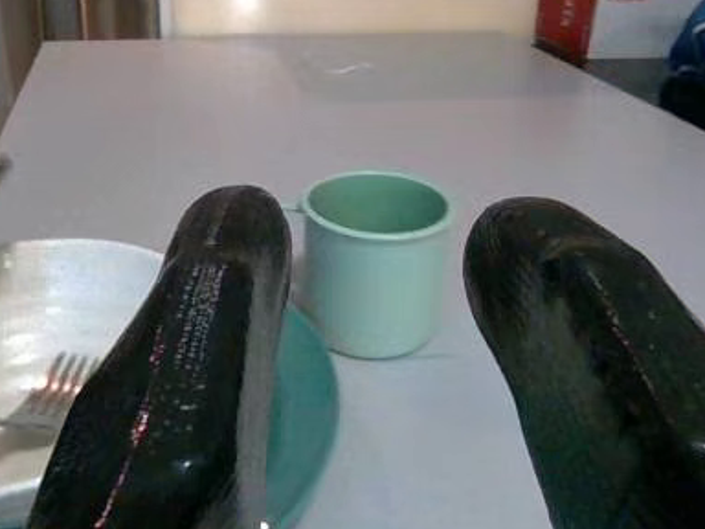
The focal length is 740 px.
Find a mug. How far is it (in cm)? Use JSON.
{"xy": [373, 258], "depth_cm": 35.0}
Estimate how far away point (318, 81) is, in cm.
83.2
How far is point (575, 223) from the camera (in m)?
0.085
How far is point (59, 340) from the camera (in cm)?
33.1
